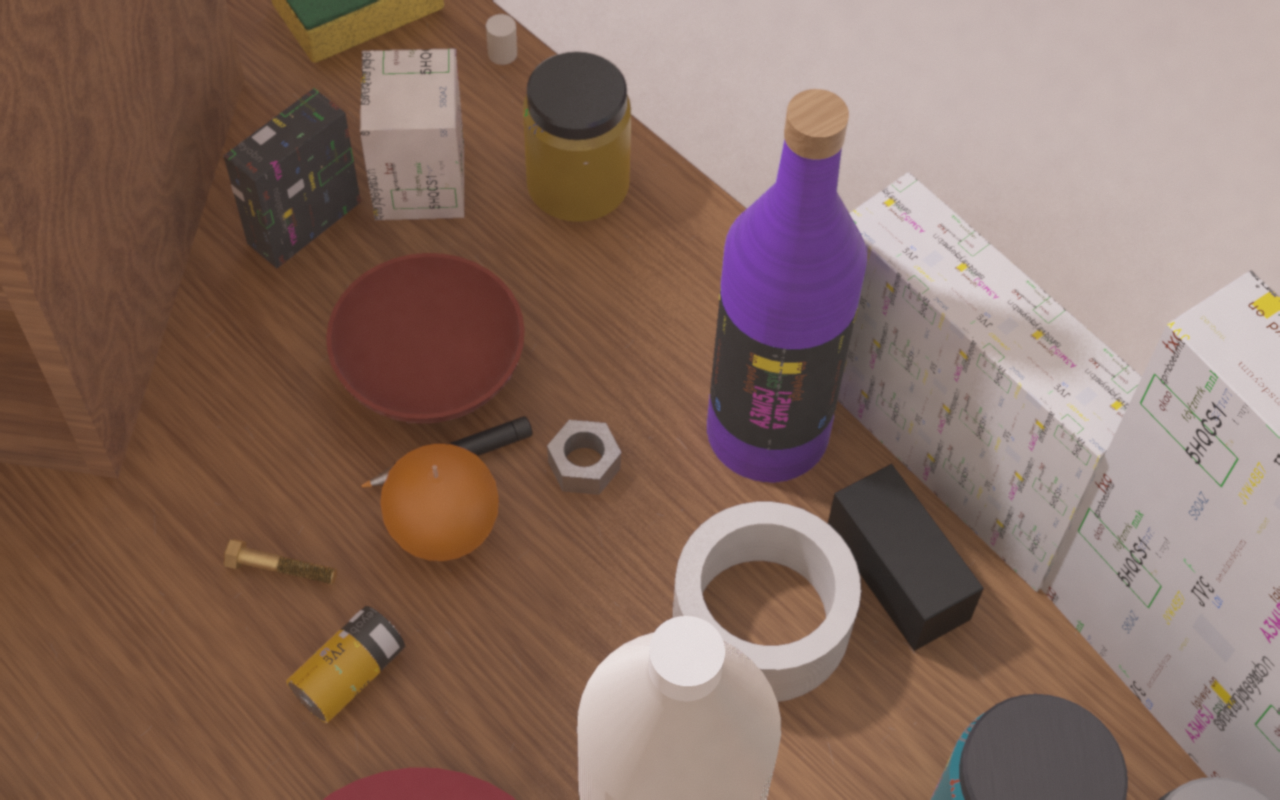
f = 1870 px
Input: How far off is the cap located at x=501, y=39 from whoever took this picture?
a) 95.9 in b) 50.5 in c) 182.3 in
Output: b
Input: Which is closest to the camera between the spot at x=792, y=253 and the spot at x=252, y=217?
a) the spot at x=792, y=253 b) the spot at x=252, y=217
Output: a
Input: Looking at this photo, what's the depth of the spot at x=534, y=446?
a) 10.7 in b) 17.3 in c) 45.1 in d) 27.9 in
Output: c
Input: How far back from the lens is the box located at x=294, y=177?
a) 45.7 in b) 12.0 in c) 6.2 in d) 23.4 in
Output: a
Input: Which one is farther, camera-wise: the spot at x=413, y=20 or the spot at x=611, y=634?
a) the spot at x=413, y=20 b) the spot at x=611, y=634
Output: a
